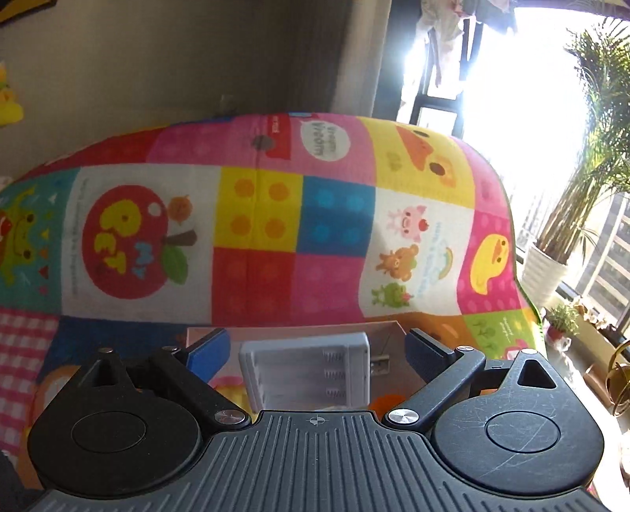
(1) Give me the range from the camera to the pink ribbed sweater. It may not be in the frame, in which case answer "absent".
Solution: absent
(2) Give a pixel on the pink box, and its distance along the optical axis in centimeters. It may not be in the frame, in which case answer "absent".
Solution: (389,329), 27.6 centimetres
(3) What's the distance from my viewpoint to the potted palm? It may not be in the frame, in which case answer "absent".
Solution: Approx. 122.4 centimetres
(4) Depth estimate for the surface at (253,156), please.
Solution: Approx. 34.1 centimetres
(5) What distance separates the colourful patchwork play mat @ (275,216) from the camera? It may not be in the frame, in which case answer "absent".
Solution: Approx. 34.4 centimetres
